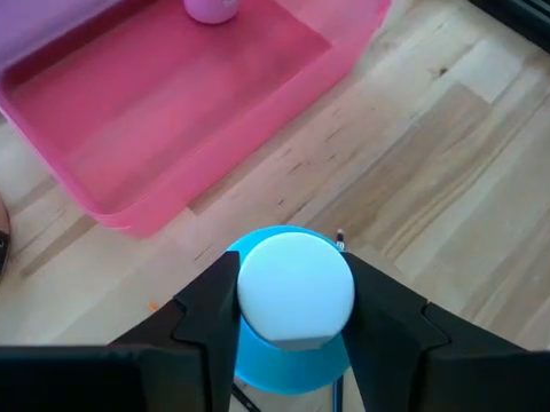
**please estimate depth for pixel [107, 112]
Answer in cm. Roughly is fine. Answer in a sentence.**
From the viewpoint of this photo, pixel [107, 112] is 28 centimetres away.

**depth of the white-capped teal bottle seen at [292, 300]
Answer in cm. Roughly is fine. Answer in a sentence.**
In this image, the depth of the white-capped teal bottle seen at [292, 300] is roughly 8 centimetres.

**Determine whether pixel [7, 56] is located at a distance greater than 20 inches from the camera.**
no

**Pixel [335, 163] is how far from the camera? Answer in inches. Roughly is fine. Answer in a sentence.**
Pixel [335, 163] is at a depth of 11 inches.

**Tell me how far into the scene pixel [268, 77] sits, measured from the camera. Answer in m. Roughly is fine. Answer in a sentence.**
Pixel [268, 77] has a depth from the camera of 0.31 metres.

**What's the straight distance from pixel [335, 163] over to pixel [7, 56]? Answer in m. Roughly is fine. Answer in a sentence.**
Going straight from pixel [335, 163] to pixel [7, 56] covers 0.26 metres.

